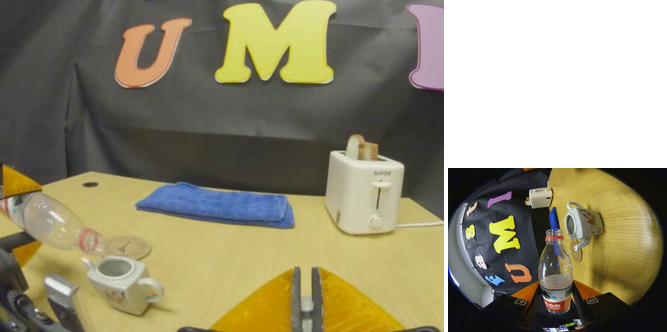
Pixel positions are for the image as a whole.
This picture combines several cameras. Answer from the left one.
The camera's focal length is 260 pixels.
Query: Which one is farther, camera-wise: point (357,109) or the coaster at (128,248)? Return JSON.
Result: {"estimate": "point (357,109)"}
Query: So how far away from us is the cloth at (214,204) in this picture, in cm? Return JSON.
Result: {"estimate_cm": 57.8}
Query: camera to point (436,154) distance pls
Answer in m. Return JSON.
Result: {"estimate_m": 0.510}
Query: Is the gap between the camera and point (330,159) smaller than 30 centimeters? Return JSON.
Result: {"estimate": false}
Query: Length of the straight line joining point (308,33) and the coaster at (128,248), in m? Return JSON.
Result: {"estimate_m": 0.701}
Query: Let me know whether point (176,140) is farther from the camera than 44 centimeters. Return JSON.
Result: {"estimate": true}
